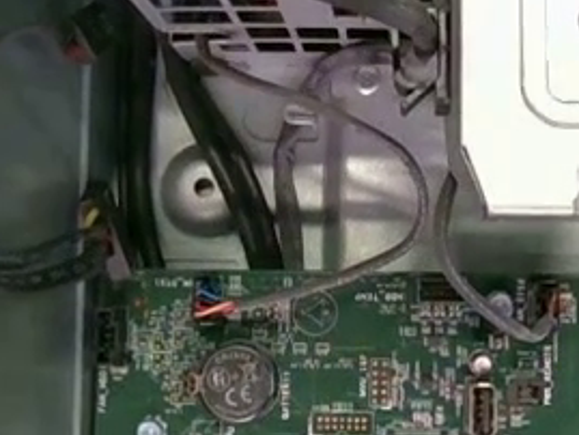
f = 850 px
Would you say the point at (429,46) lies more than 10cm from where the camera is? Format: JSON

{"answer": true}

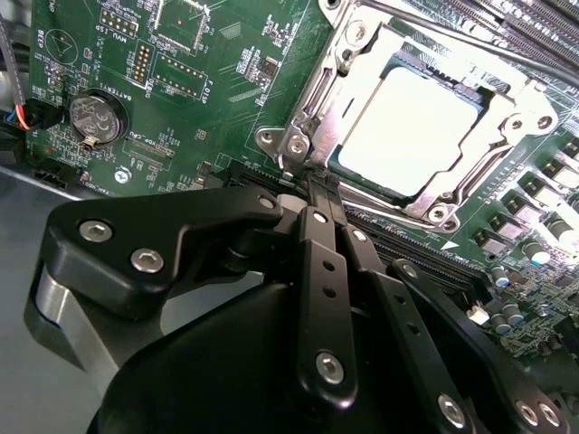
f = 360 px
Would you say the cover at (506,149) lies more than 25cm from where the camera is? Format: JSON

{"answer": false}

